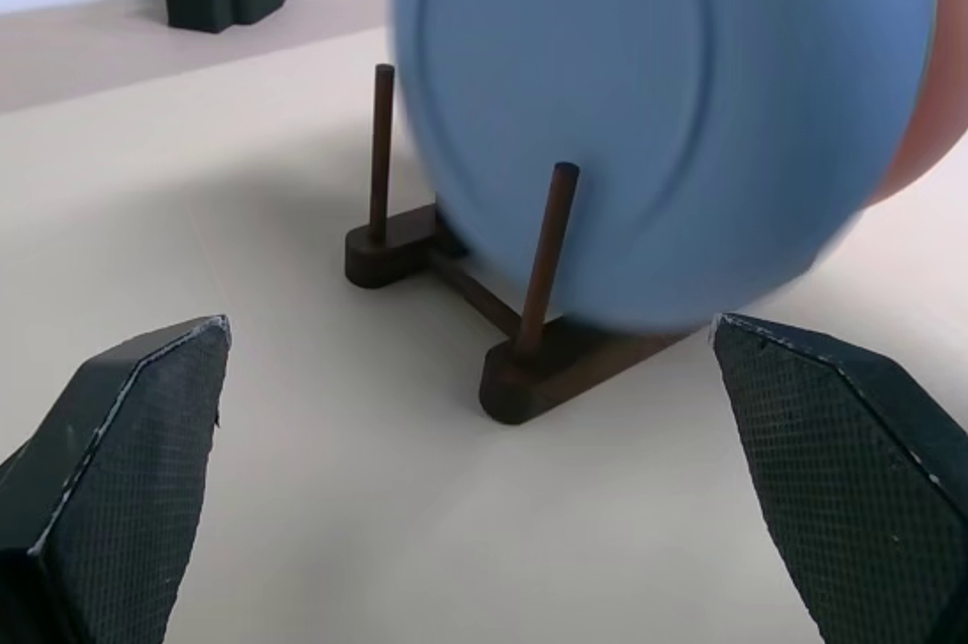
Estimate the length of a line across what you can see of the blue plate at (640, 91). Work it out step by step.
True size ≈ 16.8 cm
Edges: (402, 91), (917, 91)
Size in the image = 917 − 402 = 515 px
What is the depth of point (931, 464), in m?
0.062
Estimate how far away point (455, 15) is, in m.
0.249
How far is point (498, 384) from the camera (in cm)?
24.6
